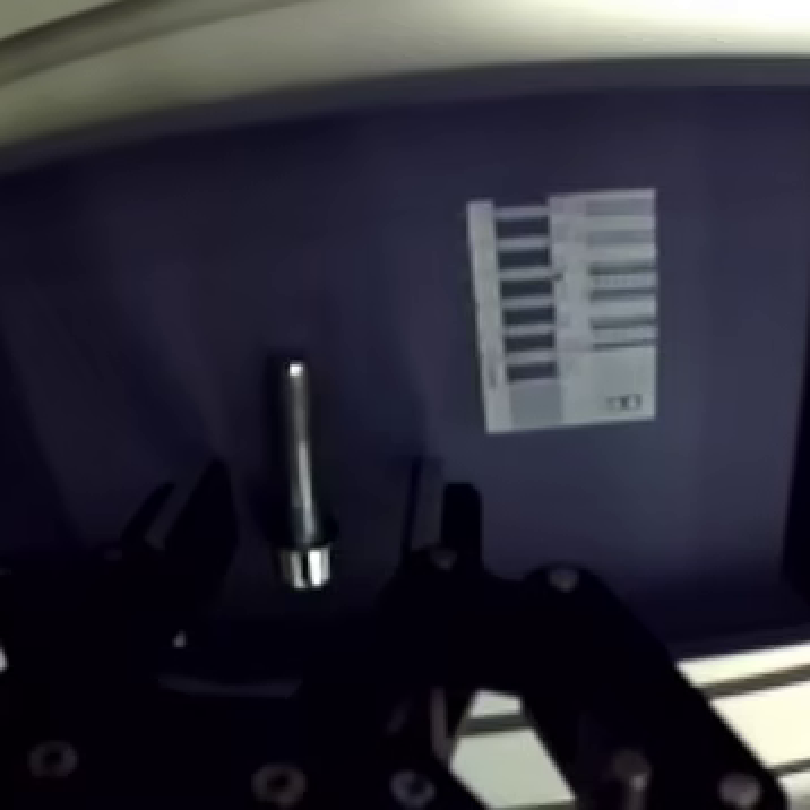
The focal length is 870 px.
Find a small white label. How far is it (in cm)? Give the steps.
Position in the image: (559, 250)
Endpoints: (476, 317), (657, 302)
Size in the image = √((657 - 476)² + (317 - 302)²) = 182 px
Real size ≈ 3.6 cm
Depth = focal length · real size / size in the image = 870 · 3.6 / 182 = 17.2 cm
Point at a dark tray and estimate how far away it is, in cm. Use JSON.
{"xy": [100, 265], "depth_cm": 16.2}
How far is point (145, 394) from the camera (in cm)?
17.7
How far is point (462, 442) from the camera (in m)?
0.18
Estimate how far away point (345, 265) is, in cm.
16.4
